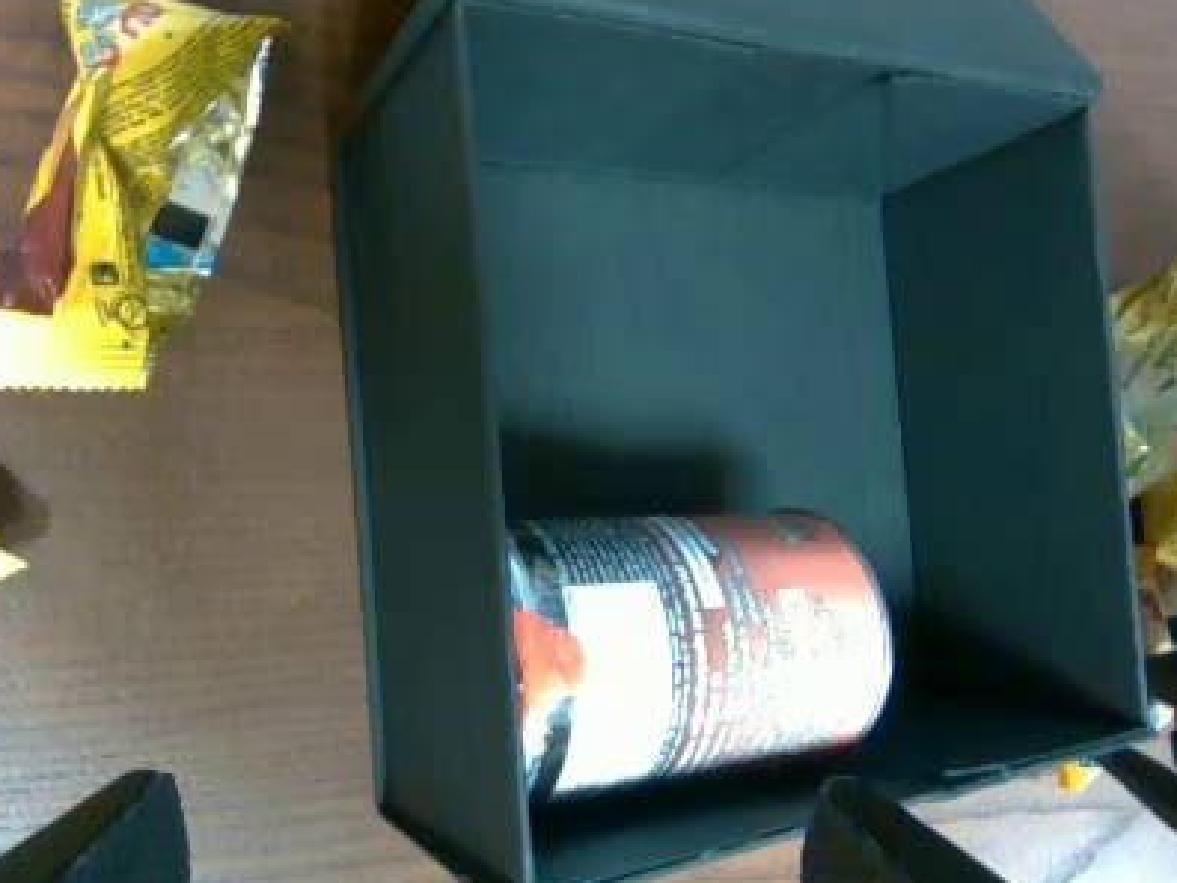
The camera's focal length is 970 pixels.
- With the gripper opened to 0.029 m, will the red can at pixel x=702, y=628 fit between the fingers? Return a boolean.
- false
